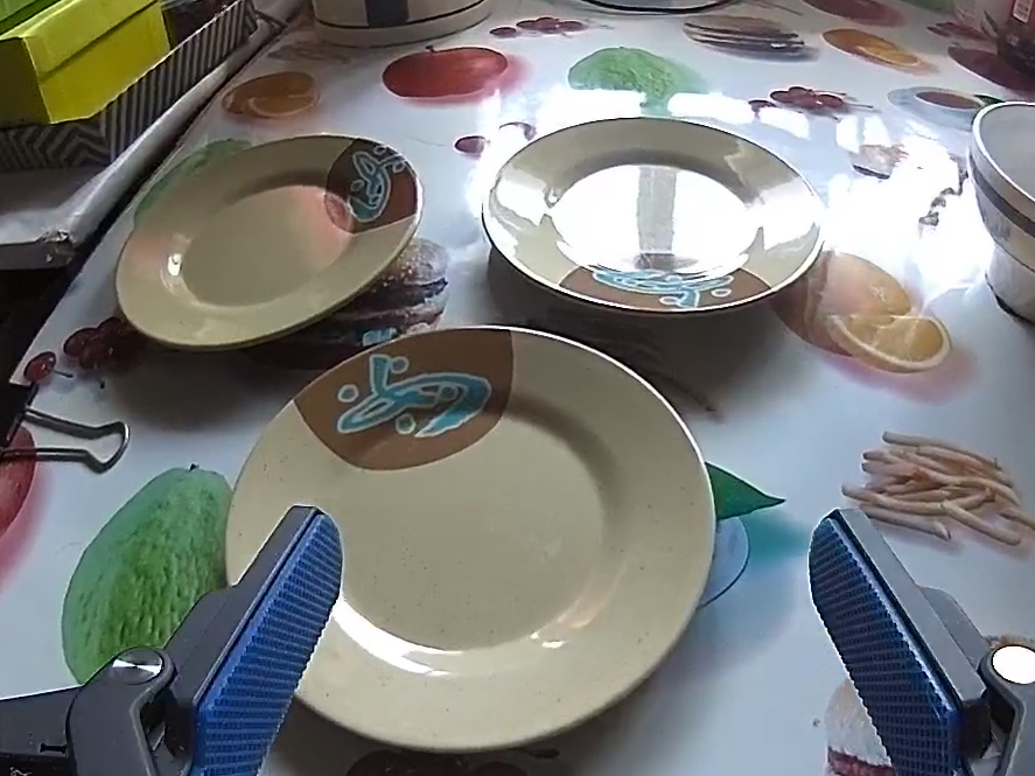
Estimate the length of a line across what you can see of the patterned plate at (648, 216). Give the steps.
Real size ≈ 14.4 cm
Opposite edges: (491, 190), (821, 240)
Size in the image = √((821 − 491)² + (240 − 190)²) = 334 px
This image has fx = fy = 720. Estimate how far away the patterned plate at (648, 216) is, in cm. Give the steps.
Distance from the camera = focal length × real size ÷ size in the image = 720 × 14.4 ÷ 334 = 31.0 cm
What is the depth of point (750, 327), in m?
0.276
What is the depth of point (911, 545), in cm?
20.5
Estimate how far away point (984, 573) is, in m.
0.195
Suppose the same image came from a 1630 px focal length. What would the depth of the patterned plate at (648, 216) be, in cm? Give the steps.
Distance from the camera = focal length × real size ÷ size in the image = 1630 × 14.4 ÷ 334 = 70.3 cm
